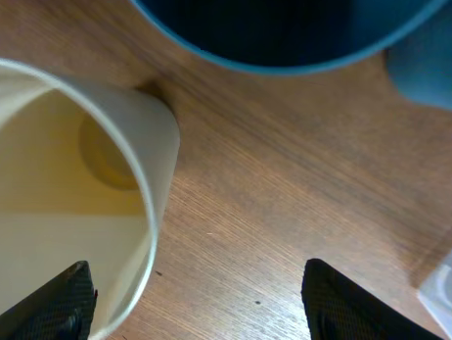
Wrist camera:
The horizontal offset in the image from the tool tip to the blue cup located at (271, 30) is 5 centimetres to the right.
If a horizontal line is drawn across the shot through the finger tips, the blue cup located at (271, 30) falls above it.
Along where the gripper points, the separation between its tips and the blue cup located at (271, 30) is 18 centimetres.
